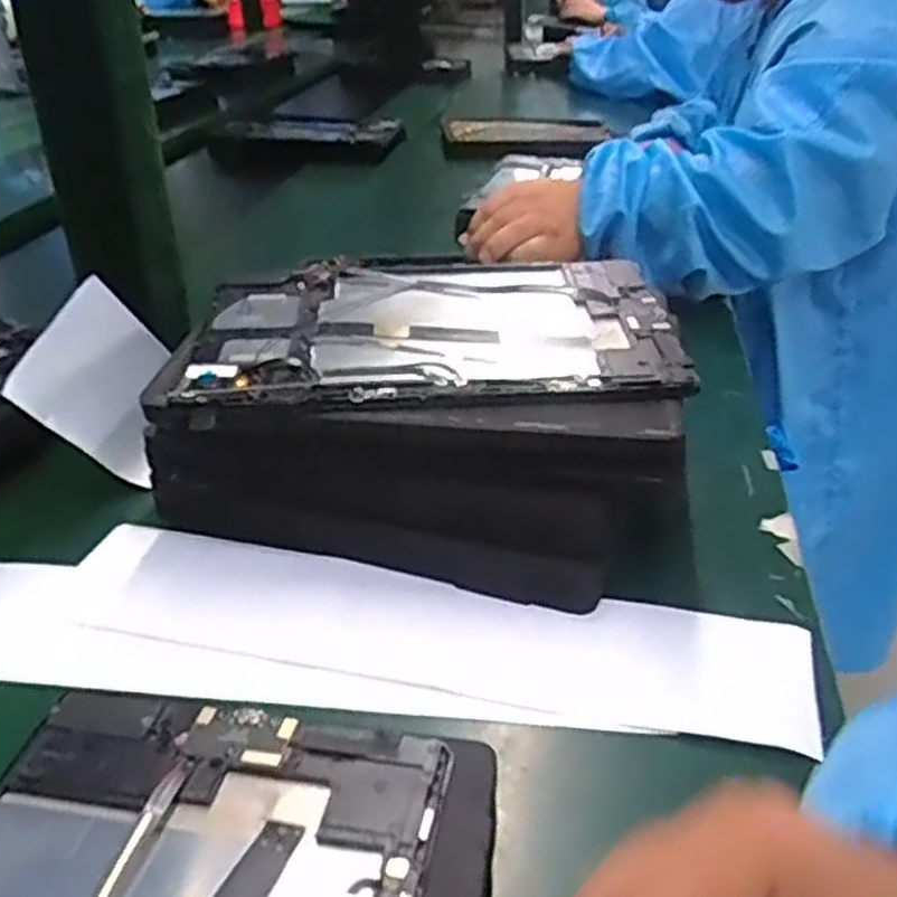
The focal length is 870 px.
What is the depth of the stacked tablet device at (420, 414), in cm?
46.1
